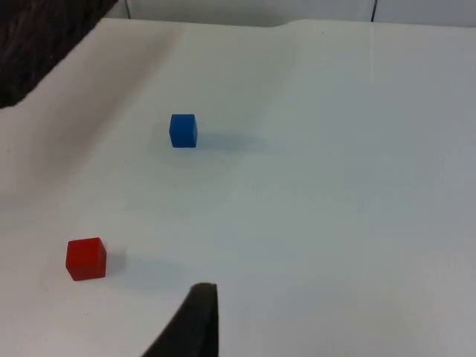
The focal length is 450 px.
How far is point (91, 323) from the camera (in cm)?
40.8
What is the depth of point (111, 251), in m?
0.456
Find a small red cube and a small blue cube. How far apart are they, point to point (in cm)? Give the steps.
Small red cube: at (85, 257), depth: about 42.1 cm
Small blue cube: at (182, 131), depth: about 52.8 cm
Gap across the image: about 15.2 cm
Depth gap = 52.8 - 42.1 = 10.7 cm
Distance = sqrt(gap across the image^2 + depth gap^2) = sqrt(15.2^2 + 10.7^2) = 18.6 cm
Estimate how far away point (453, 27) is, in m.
0.704
